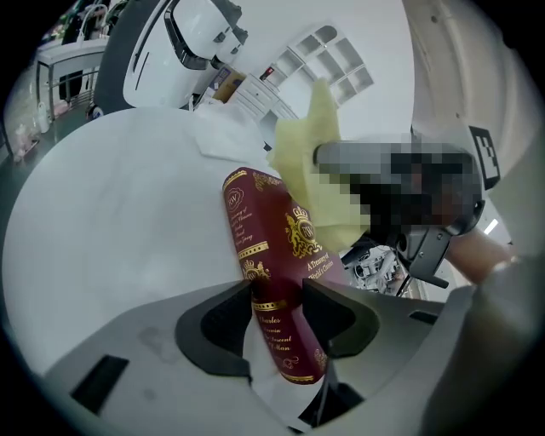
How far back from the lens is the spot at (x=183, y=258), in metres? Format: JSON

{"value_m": 0.092}

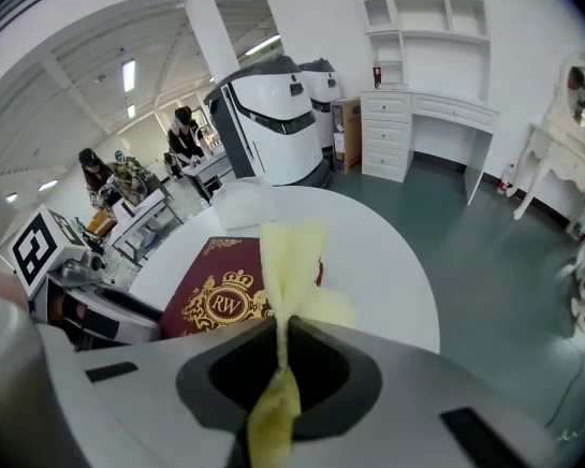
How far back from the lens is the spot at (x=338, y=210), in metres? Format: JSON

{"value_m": 0.250}

